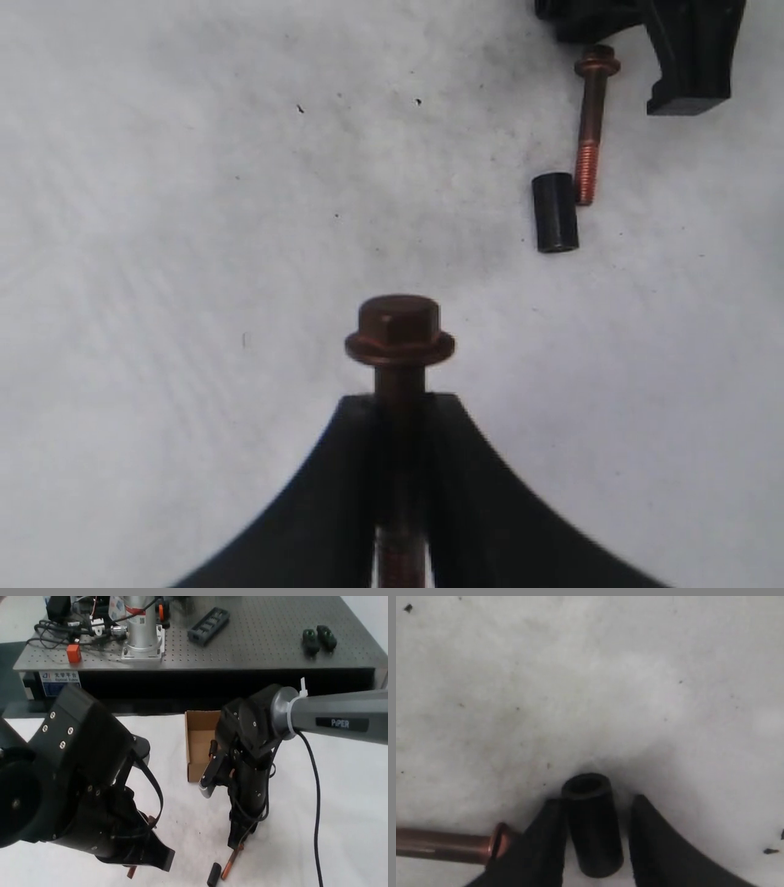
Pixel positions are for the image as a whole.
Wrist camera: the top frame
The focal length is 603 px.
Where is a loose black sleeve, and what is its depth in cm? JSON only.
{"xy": [554, 212], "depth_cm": 26.4}
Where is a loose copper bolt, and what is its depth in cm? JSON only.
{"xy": [588, 137], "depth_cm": 27.9}
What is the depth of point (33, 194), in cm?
25.0
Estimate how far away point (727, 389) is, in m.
0.279
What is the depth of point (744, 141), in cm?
30.1
